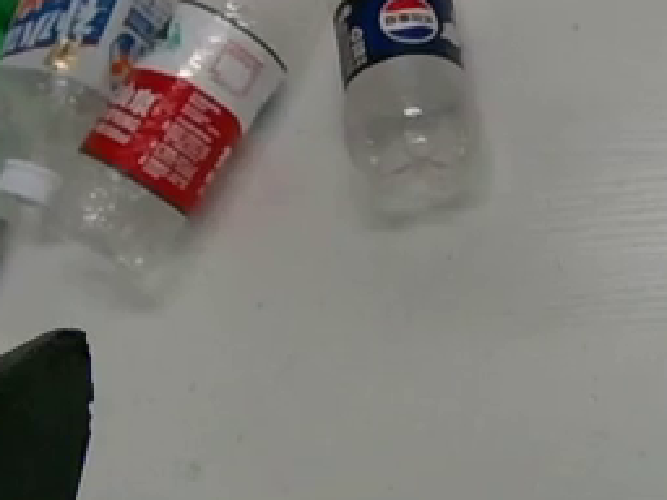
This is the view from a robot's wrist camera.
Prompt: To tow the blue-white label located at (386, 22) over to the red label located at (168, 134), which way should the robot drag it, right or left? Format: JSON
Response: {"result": "left"}

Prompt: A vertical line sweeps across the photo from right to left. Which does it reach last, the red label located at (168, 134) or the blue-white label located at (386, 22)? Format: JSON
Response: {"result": "the red label"}

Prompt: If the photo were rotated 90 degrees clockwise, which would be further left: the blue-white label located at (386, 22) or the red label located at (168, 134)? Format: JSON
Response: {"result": "the red label"}

